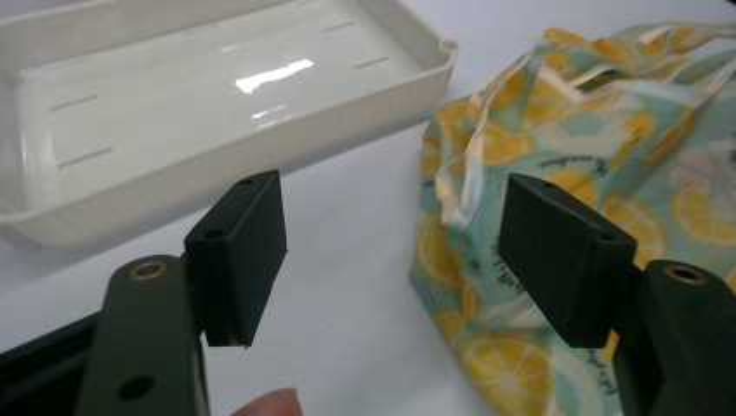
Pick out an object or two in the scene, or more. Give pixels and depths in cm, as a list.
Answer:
- cloth (592,165): 15.5 cm
- tray (209,96): 30.3 cm

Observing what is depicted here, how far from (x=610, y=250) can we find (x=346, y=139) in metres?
0.226

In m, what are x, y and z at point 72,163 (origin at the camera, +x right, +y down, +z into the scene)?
(-0.206, -0.031, 0.259)

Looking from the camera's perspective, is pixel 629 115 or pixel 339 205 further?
pixel 339 205

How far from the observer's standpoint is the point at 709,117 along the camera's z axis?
7.08 inches

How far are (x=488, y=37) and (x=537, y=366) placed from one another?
1.018ft

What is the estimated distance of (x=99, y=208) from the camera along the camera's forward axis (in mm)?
217

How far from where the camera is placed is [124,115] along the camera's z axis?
287 millimetres

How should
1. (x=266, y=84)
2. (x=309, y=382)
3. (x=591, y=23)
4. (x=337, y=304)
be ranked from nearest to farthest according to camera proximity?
(x=309, y=382)
(x=337, y=304)
(x=266, y=84)
(x=591, y=23)

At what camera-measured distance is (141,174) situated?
21.5cm

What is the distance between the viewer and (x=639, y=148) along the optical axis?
166mm

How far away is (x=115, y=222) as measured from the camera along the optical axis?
0.230 m

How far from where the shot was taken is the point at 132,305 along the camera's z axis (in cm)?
6.2

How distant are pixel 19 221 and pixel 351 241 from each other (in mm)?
179

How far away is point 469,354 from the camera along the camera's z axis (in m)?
0.188

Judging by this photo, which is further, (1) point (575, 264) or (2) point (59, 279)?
(2) point (59, 279)

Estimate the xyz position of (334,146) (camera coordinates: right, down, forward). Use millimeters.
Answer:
(-25, -46, 279)

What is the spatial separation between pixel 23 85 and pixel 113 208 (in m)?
0.179
